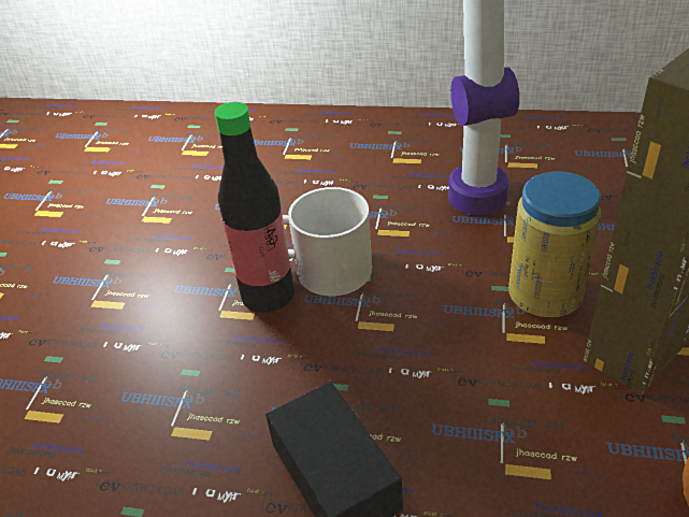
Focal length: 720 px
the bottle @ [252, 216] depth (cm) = 68.6
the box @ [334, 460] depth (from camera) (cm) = 57.6
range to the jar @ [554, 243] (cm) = 66.8
